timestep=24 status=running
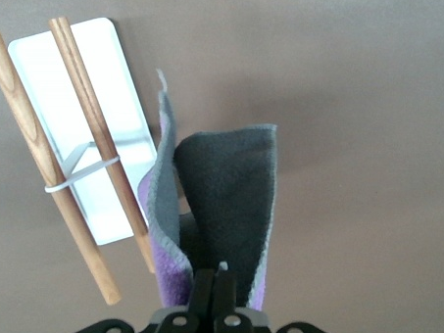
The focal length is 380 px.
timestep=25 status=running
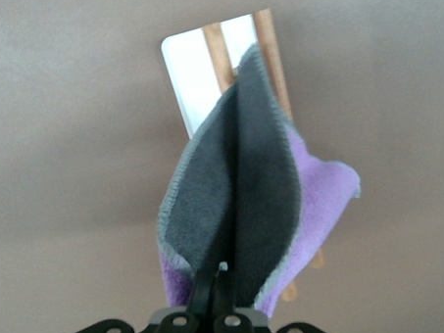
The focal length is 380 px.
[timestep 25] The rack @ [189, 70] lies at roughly 38.5cm from the camera.
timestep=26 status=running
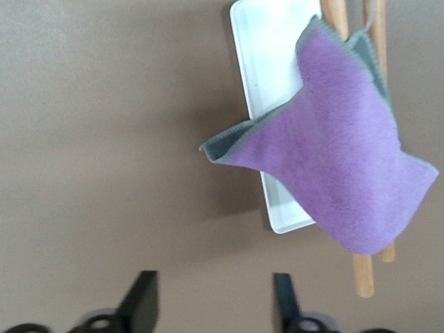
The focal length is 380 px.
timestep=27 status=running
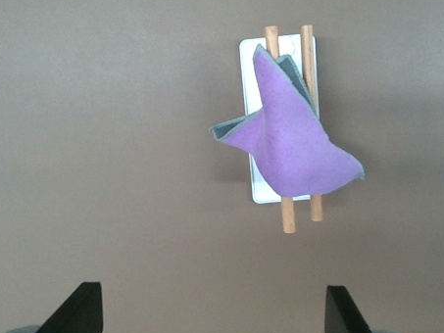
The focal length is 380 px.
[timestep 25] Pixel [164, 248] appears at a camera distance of 15.9cm.
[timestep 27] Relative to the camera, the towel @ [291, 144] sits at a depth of 43.1cm.
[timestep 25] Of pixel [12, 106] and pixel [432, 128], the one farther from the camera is pixel [432, 128].
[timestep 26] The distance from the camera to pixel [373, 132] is 25.0cm.
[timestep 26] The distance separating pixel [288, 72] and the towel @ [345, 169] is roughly 13.8cm.
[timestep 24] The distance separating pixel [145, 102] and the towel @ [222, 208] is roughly 25.8cm.
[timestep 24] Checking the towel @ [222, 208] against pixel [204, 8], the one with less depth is the towel @ [222, 208].
